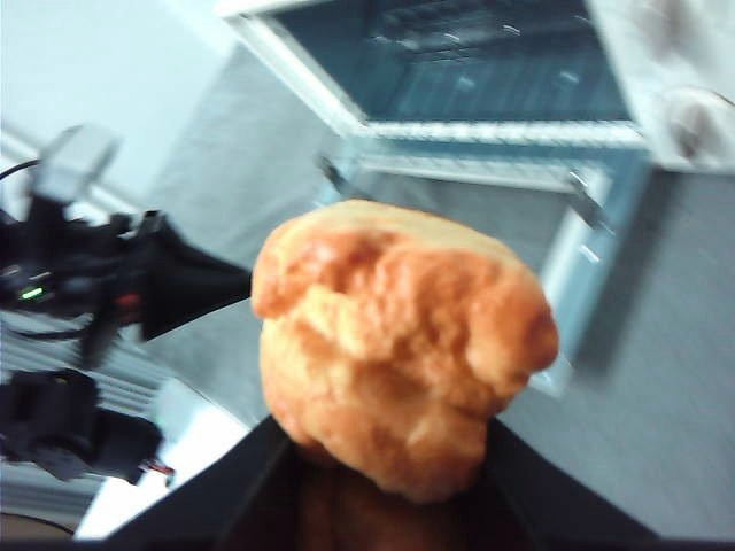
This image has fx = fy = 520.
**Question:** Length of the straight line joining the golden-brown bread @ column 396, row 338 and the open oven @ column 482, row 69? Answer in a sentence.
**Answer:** I get 459 mm.

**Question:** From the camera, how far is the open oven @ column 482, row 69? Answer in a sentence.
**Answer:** The depth is 479 mm.

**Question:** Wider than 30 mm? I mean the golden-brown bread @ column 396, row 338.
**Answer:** Yes

